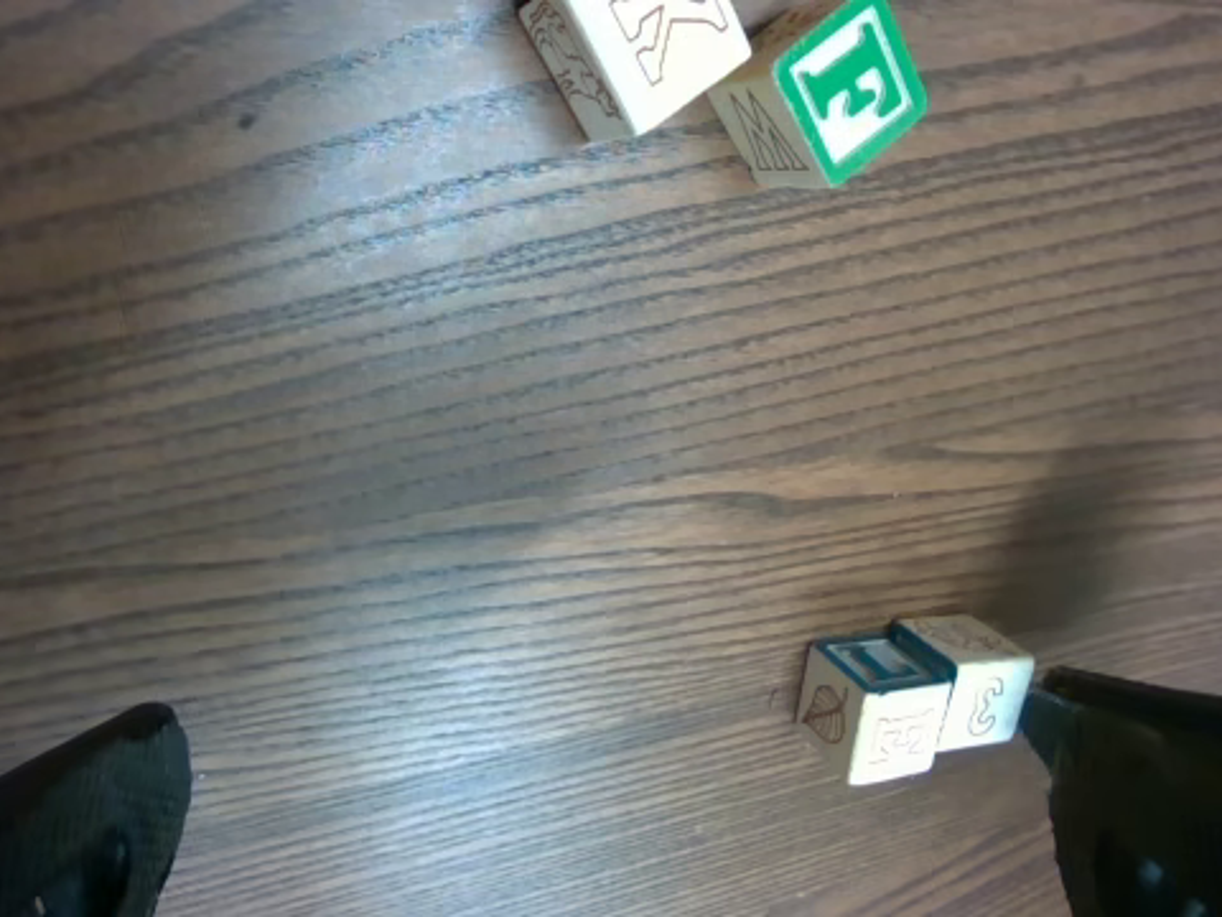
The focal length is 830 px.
- Does the pale wooden letter cube at (874, 696) have a width larger than 7 centimetres?
A: No
B: Yes
- A
- Distance of the pale wooden letter cube at (874, 696) from the lens?
A: 13.9 centimetres
B: 8.5 centimetres
C: 22.7 centimetres
- C
- In this picture, how far from the camera is the pale block at (953, 640)?
A: 164.8 centimetres
B: 25.5 centimetres
C: 88.4 centimetres
D: 47.5 centimetres
- B
